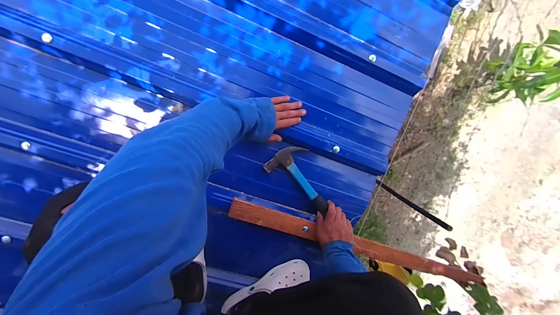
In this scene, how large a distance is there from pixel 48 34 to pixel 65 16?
56 mm

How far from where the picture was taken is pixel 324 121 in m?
0.673

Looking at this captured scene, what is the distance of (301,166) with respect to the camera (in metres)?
0.685

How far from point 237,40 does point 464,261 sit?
1.126m

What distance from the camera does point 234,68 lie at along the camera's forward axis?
0.605 meters

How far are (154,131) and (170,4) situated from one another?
1.346ft

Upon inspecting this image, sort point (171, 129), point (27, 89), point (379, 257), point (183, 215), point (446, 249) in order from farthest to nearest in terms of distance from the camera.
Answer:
1. point (446, 249)
2. point (379, 257)
3. point (27, 89)
4. point (171, 129)
5. point (183, 215)

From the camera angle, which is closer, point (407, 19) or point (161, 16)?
point (161, 16)

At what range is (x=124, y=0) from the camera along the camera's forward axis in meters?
0.545

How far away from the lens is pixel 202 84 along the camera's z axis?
0.609 metres

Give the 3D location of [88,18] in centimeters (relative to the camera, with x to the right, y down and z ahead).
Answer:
(-44.0, -31.7, 54.8)

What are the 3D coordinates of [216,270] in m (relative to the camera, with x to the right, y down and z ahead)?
(-0.194, 0.343, 0.726)

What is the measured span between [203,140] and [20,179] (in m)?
0.599

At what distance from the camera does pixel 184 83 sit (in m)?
0.592

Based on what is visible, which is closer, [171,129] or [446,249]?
[171,129]

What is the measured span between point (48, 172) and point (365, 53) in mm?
873

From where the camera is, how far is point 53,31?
53.0 cm

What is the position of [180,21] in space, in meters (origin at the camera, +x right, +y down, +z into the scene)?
(-0.238, -0.324, 0.571)

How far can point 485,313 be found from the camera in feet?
2.643

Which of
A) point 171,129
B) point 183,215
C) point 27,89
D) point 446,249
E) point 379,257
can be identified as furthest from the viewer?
point 446,249

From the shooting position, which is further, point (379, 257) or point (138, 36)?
point (379, 257)

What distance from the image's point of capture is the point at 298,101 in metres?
0.639

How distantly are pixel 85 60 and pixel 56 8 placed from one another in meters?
0.127
